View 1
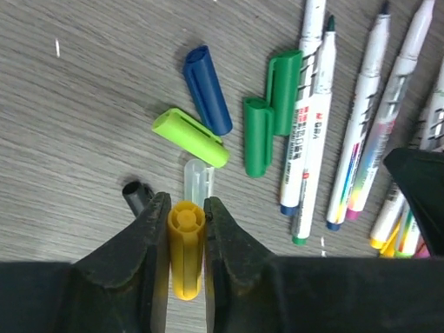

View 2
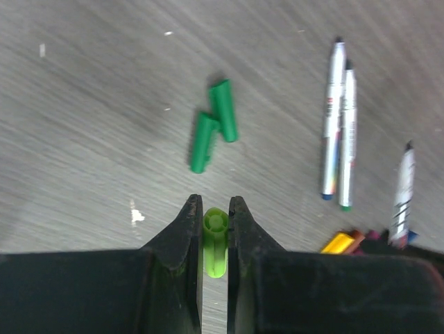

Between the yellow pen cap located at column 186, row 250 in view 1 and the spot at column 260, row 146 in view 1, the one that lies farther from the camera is the spot at column 260, row 146 in view 1.
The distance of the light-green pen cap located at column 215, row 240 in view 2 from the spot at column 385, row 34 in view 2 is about 203 mm.
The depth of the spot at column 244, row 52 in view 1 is 174 mm.
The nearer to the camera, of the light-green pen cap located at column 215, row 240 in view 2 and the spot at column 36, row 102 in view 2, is the light-green pen cap located at column 215, row 240 in view 2.
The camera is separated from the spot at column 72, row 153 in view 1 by 171 mm.
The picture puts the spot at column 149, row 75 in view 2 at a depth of 183 mm.
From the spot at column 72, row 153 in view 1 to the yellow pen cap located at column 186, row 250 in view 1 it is 84 mm.
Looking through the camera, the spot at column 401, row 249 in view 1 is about 270 mm away.
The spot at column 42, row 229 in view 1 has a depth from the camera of 187 mm.
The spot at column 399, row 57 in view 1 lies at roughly 200 mm from the camera.
